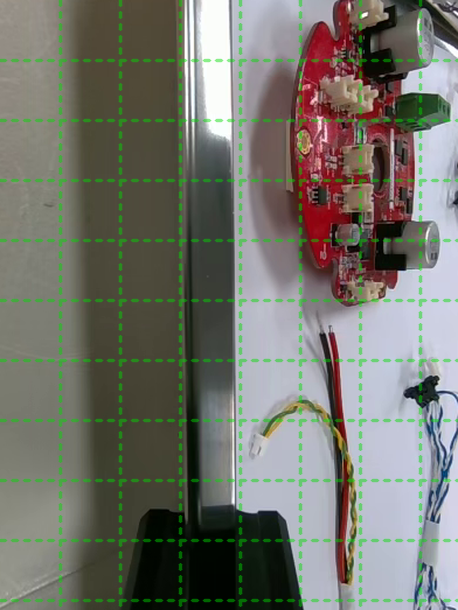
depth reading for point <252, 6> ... 12 centimeters
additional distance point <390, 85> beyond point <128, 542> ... 3 centimeters
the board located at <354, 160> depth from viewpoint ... 13 centimeters
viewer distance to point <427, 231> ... 14 centimeters
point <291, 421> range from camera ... 15 centimeters
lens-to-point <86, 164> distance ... 10 centimeters
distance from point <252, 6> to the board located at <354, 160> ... 5 centimeters
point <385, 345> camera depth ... 18 centimeters
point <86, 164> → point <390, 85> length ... 10 centimeters
